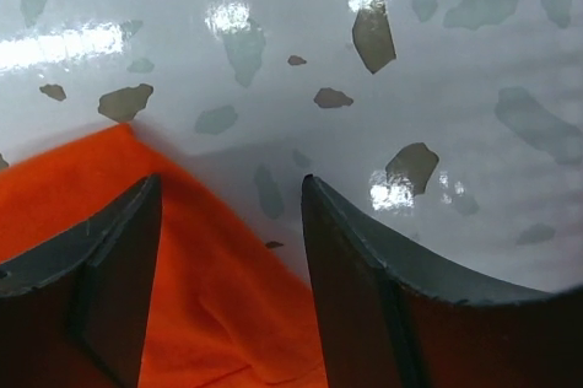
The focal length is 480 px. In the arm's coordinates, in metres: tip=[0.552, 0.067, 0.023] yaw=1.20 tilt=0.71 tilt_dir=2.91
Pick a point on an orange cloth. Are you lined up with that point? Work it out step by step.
Orange cloth: pixel (231, 340)
Spot straight below the gripper: (232, 183)
Error right in the picture ≈ 0.000 m
Error up in the picture ≈ -0.053 m
Picture right, in the arm's axes = (cos(yaw), sin(yaw)) = (cos(1.20), sin(1.20)) = (0.362, 0.932)
Picture up, in the arm's axes = (-sin(yaw), cos(yaw)) = (-0.932, 0.362)
Move = error right · picture right + error up · picture up = 0.000 · (0.362, 0.932) + (-0.053) · (-0.932, 0.362) = (0.049, -0.019) m
New position = tip + move = (0.552, 0.067) + (0.049, -0.019) = (0.601, 0.048) m
Distance to move = √(0.049² + (-0.019)²) = 0.053 m
Lined up (within 0.02 m)? 0.053 ≥ 0.02, so no
